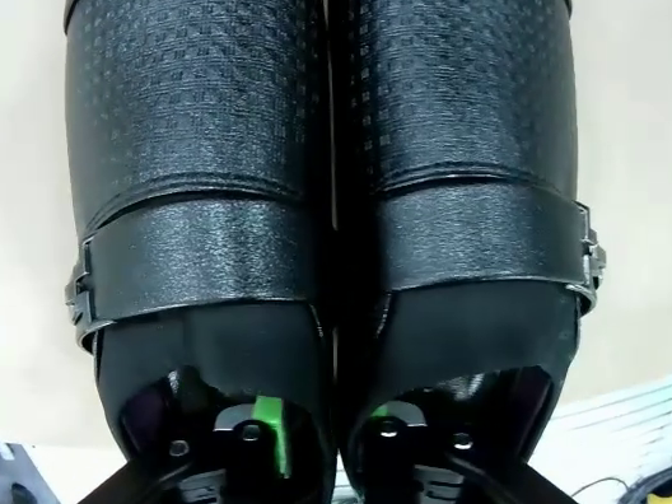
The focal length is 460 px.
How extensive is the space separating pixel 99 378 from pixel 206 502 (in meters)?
0.045

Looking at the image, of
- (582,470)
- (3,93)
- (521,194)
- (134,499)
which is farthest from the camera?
(582,470)

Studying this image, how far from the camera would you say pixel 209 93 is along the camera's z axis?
0.328 feet

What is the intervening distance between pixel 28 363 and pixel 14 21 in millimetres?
168

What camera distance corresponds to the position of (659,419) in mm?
504

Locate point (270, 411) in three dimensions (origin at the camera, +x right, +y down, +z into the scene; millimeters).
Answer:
(-15, 37, 101)

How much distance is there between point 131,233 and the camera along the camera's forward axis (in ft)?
0.324

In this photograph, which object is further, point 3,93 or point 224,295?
point 3,93

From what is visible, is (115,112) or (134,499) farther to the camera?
(115,112)

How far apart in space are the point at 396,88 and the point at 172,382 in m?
0.089

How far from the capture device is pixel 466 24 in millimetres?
105

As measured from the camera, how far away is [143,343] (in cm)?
9.9

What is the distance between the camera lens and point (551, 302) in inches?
4.07

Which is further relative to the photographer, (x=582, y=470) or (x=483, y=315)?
(x=582, y=470)

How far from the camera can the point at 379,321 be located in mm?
104

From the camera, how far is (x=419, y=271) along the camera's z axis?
102 mm

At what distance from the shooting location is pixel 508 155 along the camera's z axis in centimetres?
10.5

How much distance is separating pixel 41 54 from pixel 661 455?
0.826m

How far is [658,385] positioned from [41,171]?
0.643m

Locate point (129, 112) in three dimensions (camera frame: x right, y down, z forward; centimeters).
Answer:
(-5.1, -3.4, 10.2)

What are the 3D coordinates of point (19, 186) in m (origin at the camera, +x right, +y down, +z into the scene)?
(-0.134, -0.028, 0.162)

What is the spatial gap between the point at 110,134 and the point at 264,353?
67mm

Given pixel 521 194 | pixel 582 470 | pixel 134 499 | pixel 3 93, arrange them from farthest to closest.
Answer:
pixel 582 470 → pixel 3 93 → pixel 521 194 → pixel 134 499
